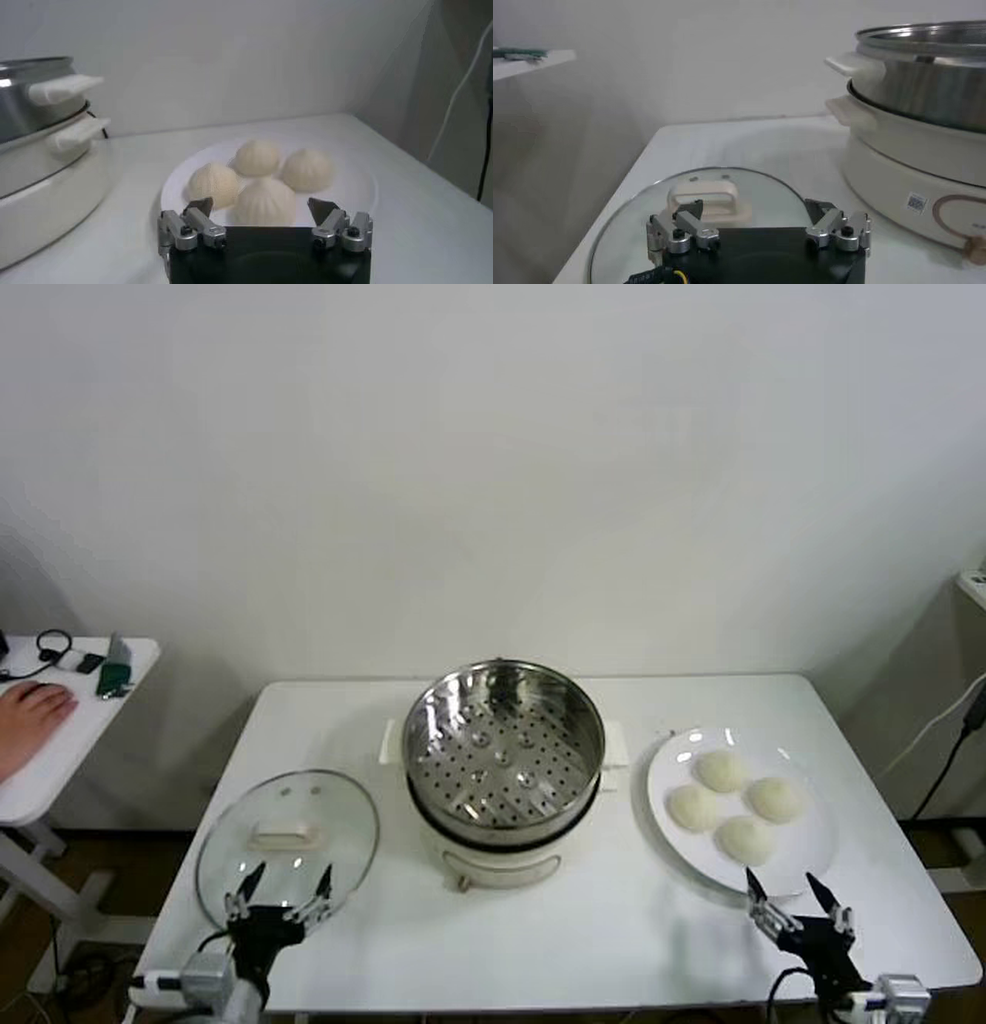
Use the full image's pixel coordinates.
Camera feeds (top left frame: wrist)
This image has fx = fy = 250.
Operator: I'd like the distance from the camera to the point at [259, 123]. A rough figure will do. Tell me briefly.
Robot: Looks like 69 cm.
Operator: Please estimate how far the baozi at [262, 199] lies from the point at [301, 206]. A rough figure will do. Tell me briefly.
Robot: Just about 8 cm.
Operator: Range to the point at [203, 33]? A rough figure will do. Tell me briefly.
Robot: About 57 cm from the camera.
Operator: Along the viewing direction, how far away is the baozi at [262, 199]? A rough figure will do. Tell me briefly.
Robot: Roughly 32 cm.
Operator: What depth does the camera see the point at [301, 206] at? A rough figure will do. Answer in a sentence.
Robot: The point at [301, 206] sits about 37 cm away.
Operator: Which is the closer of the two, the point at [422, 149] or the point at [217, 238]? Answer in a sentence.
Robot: The point at [217, 238] is closer.
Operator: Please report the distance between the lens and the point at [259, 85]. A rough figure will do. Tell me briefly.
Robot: Looks like 64 cm.
